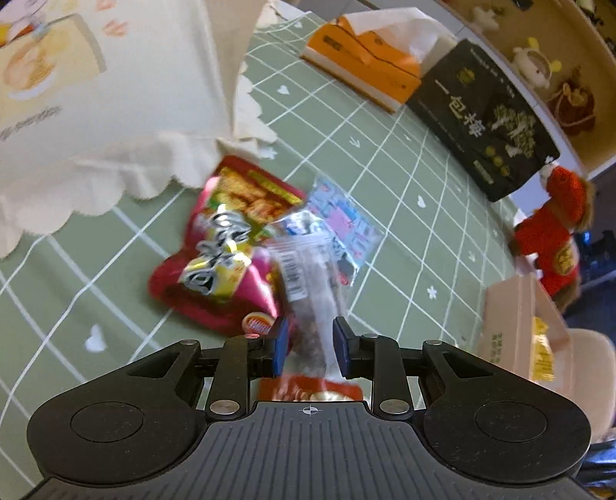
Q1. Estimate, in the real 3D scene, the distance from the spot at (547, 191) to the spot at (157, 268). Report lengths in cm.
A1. 51.0

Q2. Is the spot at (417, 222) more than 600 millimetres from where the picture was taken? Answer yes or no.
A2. No

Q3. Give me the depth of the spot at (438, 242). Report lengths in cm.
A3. 29.5

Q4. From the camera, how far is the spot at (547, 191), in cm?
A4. 32.9

